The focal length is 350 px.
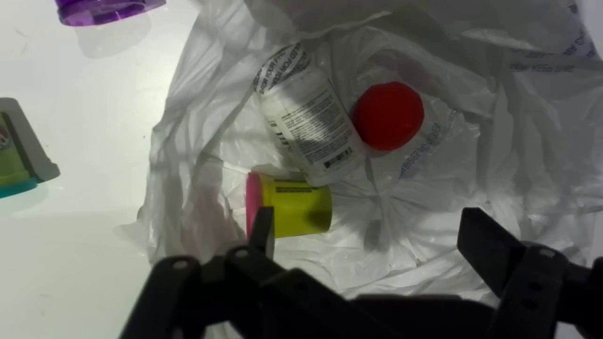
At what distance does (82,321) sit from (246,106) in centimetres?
23.5

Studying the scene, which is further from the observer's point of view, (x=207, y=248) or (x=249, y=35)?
(x=207, y=248)

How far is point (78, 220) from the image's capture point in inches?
10.31

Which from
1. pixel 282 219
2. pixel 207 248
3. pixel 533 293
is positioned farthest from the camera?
pixel 207 248

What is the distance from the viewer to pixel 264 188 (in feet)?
0.706

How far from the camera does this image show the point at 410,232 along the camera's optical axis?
10.60 inches

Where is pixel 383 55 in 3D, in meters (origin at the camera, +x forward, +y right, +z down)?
(0.225, 0.052, -0.076)

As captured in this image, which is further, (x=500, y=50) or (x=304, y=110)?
(x=500, y=50)

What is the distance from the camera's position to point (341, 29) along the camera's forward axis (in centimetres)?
21.7

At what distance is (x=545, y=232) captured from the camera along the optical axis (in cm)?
25.4

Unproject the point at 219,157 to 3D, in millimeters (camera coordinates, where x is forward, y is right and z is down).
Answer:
(243, -59, -10)

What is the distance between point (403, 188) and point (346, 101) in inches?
3.21

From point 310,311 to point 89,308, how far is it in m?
0.285

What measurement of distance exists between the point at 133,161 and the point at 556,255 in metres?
0.250

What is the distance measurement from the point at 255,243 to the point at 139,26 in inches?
6.98

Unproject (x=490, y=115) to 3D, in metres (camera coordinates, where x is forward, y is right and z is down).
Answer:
(0.239, 0.130, -0.039)

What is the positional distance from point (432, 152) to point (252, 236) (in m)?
0.170

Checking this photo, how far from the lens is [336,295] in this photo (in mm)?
89

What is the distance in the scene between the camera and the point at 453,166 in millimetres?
255

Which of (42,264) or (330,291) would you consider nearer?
(330,291)

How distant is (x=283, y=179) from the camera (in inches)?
9.04

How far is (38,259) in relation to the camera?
270 millimetres

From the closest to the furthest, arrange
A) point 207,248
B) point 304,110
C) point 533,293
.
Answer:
point 533,293
point 304,110
point 207,248
